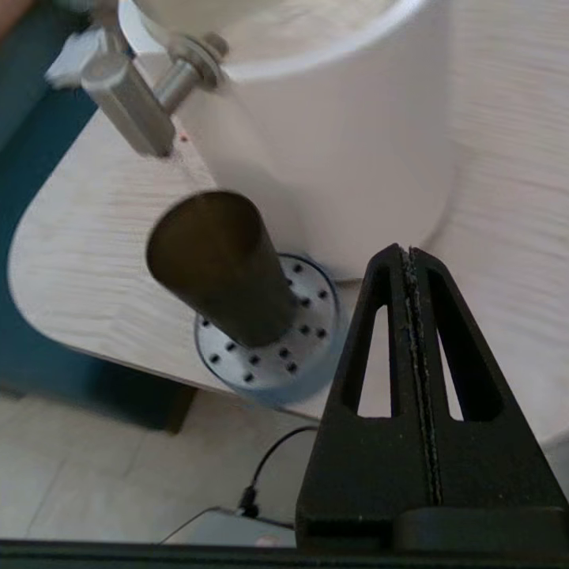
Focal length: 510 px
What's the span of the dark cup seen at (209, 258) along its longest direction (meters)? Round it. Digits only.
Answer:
0.11
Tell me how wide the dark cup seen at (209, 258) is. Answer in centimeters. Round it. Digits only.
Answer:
7
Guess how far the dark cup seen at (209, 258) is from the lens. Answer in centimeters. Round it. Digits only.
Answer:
34
